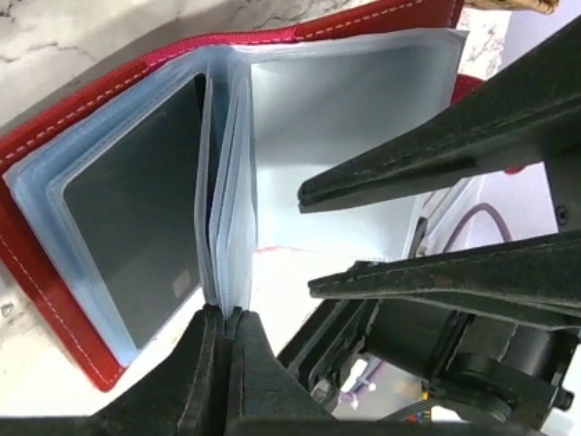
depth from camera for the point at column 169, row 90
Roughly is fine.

149 millimeters.

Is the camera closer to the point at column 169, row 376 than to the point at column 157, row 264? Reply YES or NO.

YES.

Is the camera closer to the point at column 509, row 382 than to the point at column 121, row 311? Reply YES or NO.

NO.

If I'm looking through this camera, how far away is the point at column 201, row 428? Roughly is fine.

71 millimeters.

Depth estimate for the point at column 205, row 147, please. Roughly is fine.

143 millimeters.

